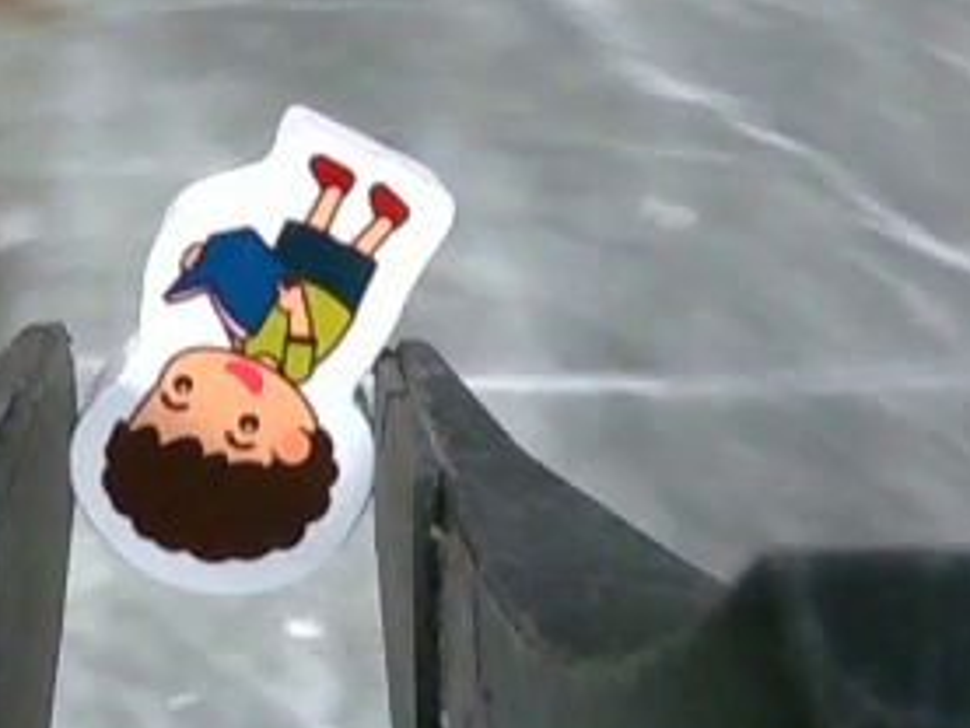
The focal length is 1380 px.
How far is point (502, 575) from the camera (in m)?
0.083
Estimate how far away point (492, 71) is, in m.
0.276
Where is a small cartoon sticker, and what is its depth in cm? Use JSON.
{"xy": [218, 453], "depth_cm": 13.9}
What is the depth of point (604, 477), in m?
0.268
